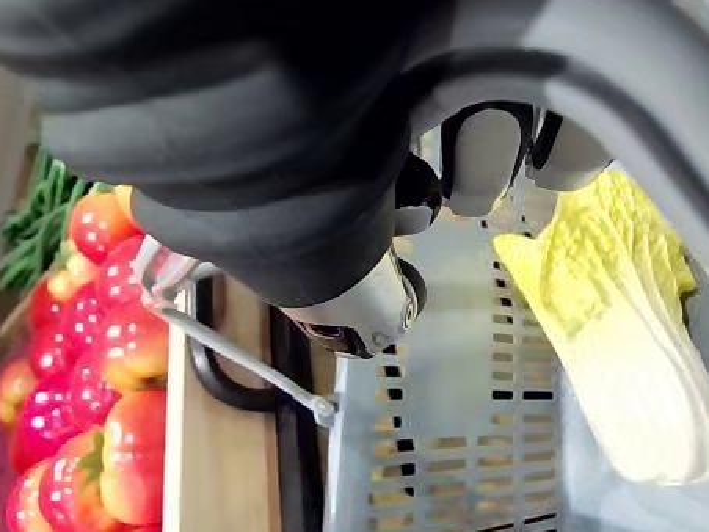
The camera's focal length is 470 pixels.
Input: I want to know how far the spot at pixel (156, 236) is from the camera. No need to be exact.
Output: That's 0.08 metres.
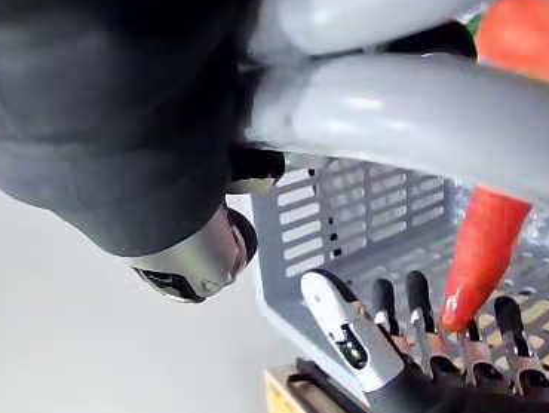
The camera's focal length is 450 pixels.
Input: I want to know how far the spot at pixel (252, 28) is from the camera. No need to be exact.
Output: That's 0.06 metres.
